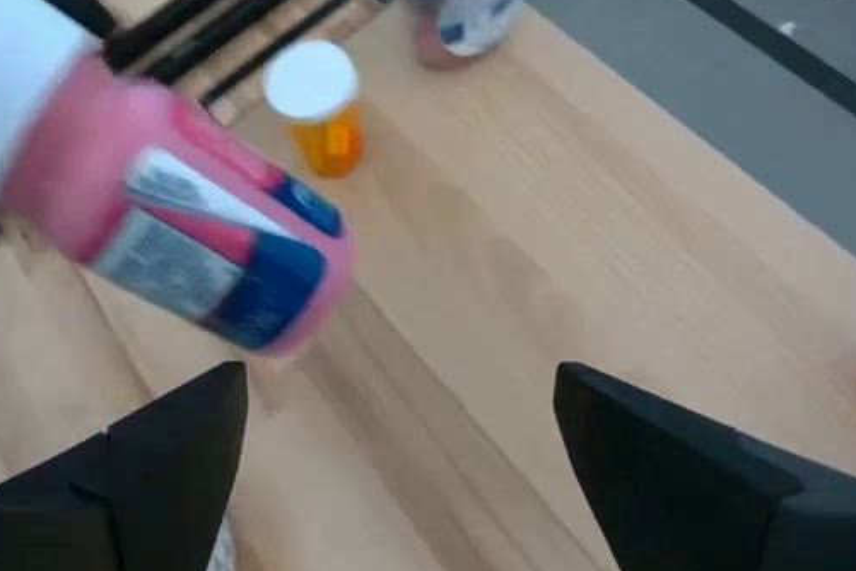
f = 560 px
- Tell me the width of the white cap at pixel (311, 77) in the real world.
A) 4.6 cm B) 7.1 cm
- A
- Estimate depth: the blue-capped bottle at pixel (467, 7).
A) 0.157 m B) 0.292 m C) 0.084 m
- B
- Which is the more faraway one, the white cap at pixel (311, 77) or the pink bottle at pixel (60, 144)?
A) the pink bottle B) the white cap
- B
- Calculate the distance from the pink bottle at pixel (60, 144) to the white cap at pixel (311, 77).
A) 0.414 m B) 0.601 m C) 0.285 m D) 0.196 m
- D
